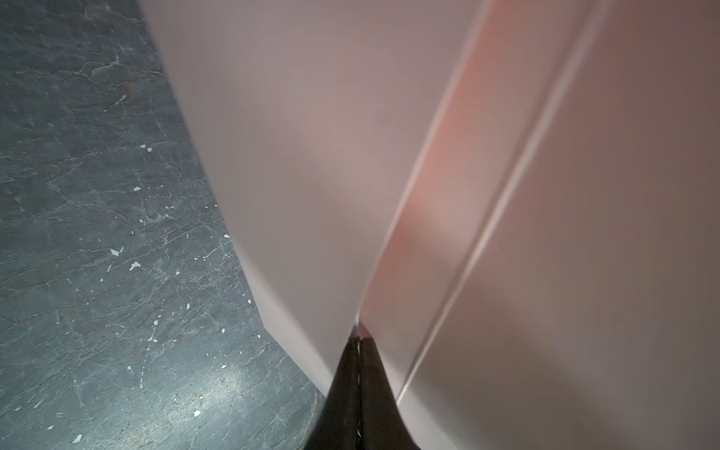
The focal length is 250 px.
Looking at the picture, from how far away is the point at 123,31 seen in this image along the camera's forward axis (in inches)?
12.98

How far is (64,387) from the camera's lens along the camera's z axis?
261 millimetres

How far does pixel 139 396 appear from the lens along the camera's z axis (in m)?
0.302

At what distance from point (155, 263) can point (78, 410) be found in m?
0.152

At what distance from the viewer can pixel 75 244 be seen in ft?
0.911

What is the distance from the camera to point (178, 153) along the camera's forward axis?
36.0 cm

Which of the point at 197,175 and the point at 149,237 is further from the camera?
the point at 197,175

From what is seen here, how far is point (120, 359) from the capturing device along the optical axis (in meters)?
0.294

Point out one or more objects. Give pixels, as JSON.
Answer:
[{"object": "pale greyish sheet", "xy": [293, 156]}, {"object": "envelope", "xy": [622, 195]}]

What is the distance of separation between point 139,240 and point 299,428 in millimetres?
391

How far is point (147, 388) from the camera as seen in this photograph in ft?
1.009

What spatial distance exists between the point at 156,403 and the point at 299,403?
0.224 m

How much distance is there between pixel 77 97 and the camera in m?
0.292

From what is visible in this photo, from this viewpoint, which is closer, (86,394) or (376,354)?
(376,354)

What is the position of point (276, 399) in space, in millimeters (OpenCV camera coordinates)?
(-139, 292, 425)

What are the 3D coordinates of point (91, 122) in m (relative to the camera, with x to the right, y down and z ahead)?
(-0.317, -0.103, 0.297)

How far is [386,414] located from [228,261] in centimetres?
39.3

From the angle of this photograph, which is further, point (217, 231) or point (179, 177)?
point (217, 231)
